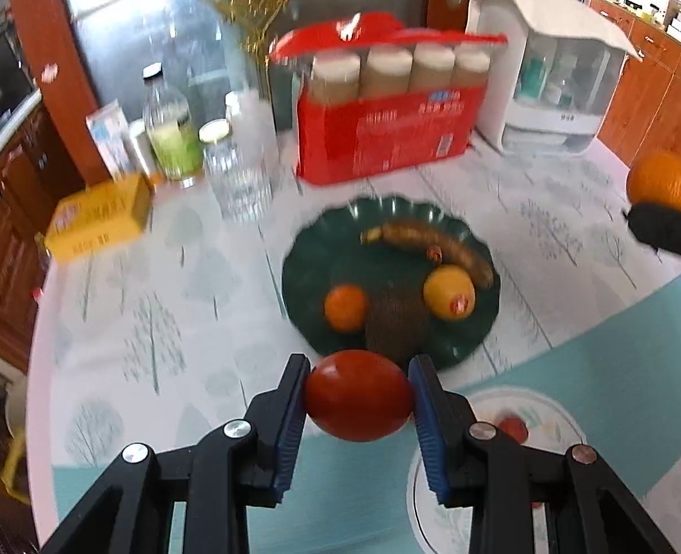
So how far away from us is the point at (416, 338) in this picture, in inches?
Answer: 12.0 inches.
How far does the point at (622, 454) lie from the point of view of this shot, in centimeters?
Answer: 25.7 centimeters.
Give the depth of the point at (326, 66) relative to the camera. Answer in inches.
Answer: 13.2 inches.
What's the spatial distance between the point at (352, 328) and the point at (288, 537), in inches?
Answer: 8.5 inches.
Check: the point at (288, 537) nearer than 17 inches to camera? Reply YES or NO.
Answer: YES.
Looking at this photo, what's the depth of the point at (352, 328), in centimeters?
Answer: 34.1 centimeters.
